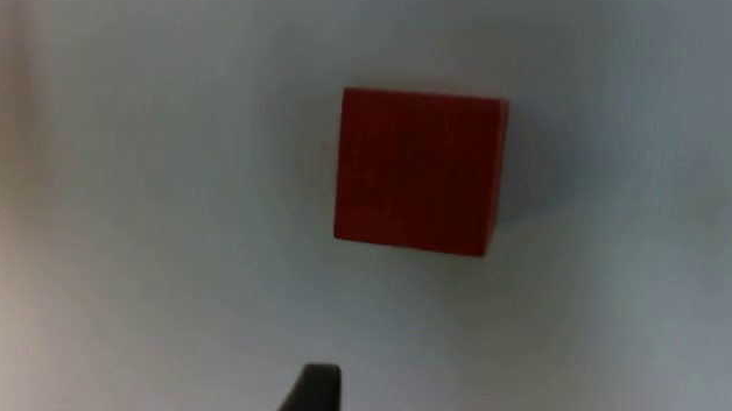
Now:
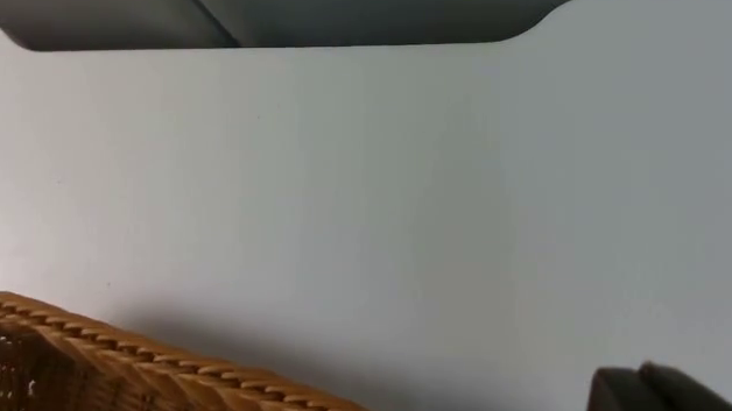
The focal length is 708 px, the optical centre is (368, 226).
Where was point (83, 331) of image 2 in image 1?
out of view
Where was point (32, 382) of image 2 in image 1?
out of view
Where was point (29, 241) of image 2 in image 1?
out of view
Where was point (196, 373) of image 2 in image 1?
out of view
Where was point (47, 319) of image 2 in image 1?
out of view
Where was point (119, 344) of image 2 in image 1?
out of view
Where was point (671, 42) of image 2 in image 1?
out of view
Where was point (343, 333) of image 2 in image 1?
out of view
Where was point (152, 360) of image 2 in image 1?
out of view
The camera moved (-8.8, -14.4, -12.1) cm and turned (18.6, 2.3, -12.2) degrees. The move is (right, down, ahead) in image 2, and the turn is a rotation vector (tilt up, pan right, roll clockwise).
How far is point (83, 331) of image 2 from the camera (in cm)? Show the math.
Same point in image 1: out of view, so can't triangulate
Depth ≈ 39.5 cm
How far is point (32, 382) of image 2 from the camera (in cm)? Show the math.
Same point in image 1: out of view, so can't triangulate
Depth ≈ 46.5 cm
